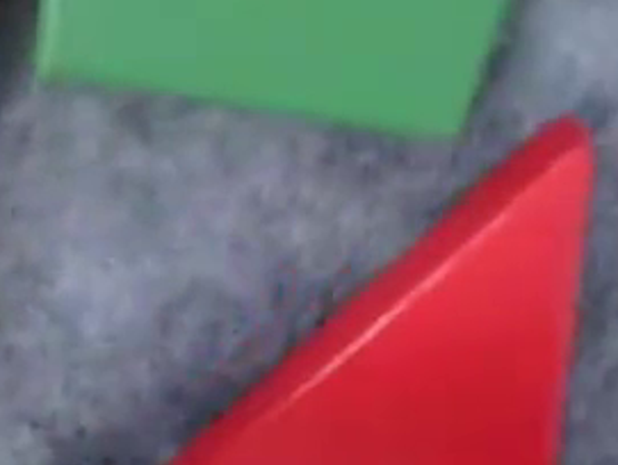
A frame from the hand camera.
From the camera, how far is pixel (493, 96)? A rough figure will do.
10 centimeters
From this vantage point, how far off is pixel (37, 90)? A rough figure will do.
10 centimeters
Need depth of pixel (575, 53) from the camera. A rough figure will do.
10 centimeters
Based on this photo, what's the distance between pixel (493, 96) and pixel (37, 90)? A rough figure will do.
4 centimeters
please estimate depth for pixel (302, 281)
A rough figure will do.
10 centimeters
